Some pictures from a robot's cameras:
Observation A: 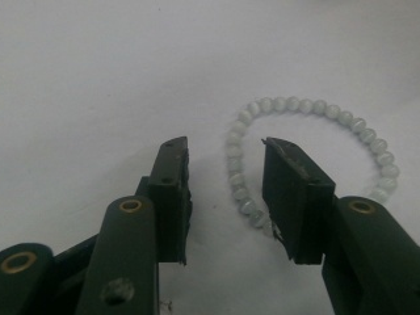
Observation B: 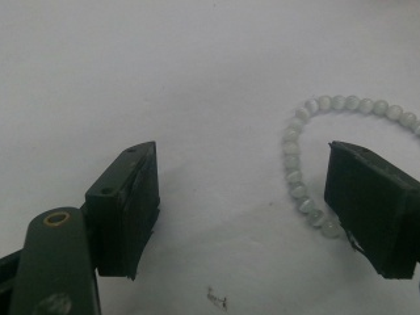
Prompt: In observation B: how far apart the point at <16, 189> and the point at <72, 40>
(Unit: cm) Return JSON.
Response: {"result_cm": 8.2}

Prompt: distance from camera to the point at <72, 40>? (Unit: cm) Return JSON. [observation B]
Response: {"result_cm": 14.7}

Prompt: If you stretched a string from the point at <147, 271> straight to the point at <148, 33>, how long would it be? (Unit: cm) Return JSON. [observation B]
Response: {"result_cm": 11.5}

